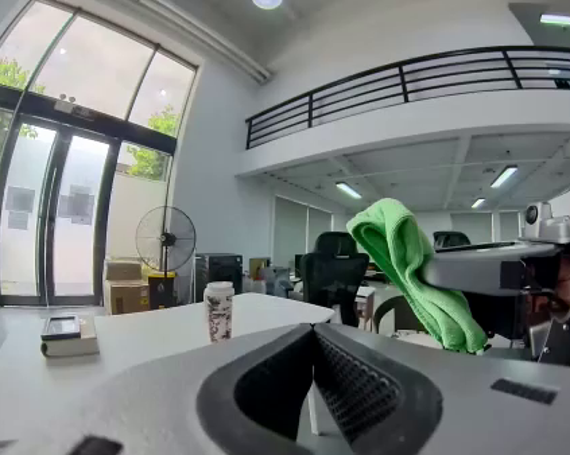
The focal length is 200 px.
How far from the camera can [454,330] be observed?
10.8cm

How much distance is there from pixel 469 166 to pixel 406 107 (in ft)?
7.19

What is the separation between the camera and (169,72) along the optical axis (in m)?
3.06

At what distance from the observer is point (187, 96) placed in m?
3.39

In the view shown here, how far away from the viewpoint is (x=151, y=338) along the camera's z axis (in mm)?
568

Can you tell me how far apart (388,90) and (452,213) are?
475.1 cm

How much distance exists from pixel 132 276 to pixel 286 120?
3548 mm

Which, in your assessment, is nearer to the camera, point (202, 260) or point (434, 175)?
point (202, 260)

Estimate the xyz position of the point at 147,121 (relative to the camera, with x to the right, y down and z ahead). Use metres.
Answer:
(-2.368, -1.760, 2.920)

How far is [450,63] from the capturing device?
5.498 feet

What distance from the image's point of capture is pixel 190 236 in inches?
118.09

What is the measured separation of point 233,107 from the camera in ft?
12.89

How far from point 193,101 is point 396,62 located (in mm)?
3484

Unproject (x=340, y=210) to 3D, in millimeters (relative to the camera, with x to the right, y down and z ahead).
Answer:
(1878, -579, 6723)

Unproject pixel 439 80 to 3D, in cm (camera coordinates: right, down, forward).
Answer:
(199.5, -198.0, 185.2)

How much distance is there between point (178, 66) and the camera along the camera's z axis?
3.19 m

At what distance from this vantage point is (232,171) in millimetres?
3991

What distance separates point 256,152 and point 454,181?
4.14 m

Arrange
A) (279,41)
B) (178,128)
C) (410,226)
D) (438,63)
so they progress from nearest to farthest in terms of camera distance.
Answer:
(410,226) < (438,63) < (178,128) < (279,41)

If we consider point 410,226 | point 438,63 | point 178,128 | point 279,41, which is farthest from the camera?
point 279,41

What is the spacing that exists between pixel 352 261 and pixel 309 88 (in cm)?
343.0

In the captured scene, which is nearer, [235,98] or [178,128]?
[178,128]
